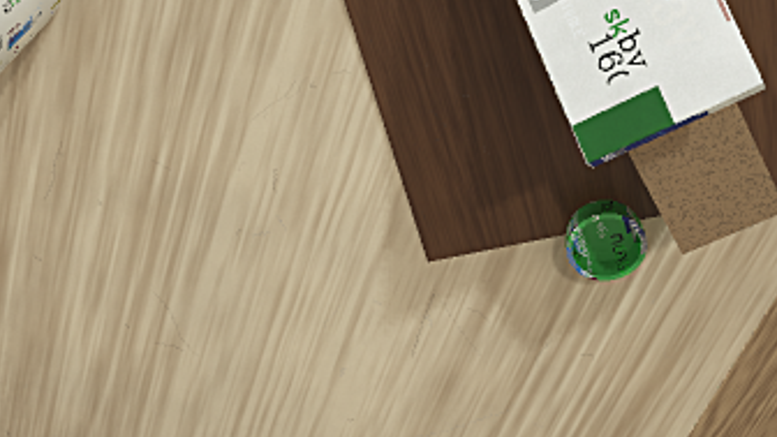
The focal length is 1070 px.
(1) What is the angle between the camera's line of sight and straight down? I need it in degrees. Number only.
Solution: 32
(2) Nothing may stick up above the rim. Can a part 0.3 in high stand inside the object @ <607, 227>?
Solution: Yes.
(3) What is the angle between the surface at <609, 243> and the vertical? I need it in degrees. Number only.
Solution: 89
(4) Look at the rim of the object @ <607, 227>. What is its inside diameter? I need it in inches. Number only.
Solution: 1.4
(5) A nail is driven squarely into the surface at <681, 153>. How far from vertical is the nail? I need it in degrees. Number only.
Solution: 0
